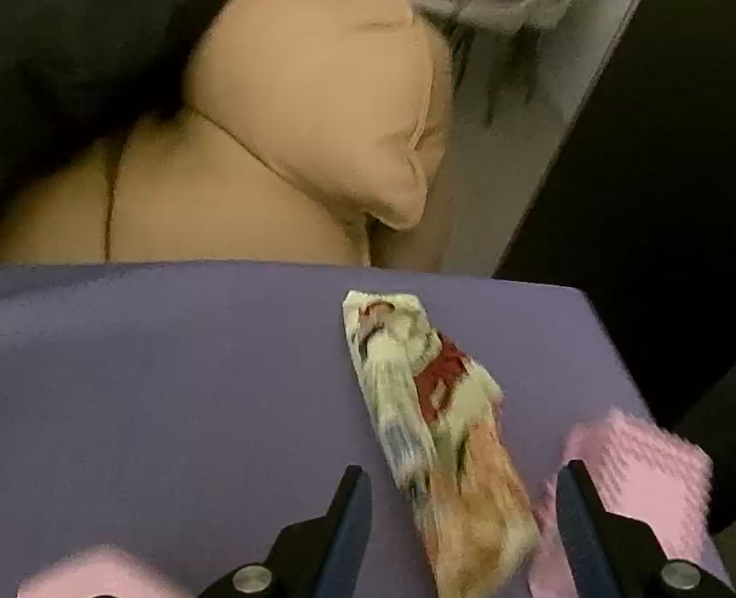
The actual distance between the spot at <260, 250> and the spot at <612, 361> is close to 219 millimeters.
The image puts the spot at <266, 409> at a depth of 202 millimeters.
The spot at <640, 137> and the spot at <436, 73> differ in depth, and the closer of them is the spot at <436, 73>.
